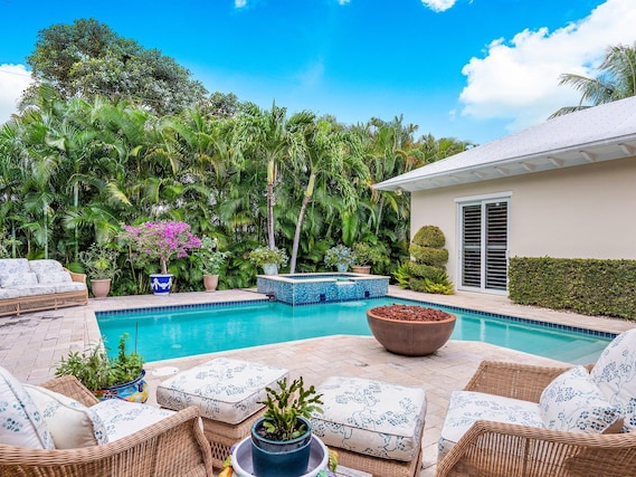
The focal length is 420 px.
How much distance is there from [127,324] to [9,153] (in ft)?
17.1

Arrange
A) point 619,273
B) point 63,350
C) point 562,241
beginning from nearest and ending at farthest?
point 63,350, point 619,273, point 562,241

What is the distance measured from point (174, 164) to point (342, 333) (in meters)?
6.56

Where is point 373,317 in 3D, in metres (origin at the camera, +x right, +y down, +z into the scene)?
(0.70, 0.99, 5.21)

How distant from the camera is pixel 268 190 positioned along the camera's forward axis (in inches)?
475

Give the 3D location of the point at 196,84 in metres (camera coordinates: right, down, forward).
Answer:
(-5.86, -7.42, 19.98)

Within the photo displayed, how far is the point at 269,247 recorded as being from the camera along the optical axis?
1212 cm

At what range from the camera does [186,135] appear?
11.2 metres

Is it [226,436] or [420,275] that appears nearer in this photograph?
[226,436]

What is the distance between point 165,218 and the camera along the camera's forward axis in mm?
11055

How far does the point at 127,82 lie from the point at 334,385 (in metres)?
18.2

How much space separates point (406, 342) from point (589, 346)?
10.9 feet

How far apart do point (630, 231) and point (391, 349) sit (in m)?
5.97

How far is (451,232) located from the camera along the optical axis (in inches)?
459

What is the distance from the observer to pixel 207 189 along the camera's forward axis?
11.4m

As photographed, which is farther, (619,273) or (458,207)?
(458,207)

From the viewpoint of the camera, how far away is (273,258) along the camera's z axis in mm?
11637

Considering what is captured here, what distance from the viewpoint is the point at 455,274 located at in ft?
37.7

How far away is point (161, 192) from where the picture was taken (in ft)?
36.4

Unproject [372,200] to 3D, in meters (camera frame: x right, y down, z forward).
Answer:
(1.82, -1.27, 13.87)

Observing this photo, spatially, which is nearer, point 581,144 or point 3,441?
point 3,441

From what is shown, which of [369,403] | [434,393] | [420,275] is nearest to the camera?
[369,403]

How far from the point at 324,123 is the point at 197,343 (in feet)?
25.1
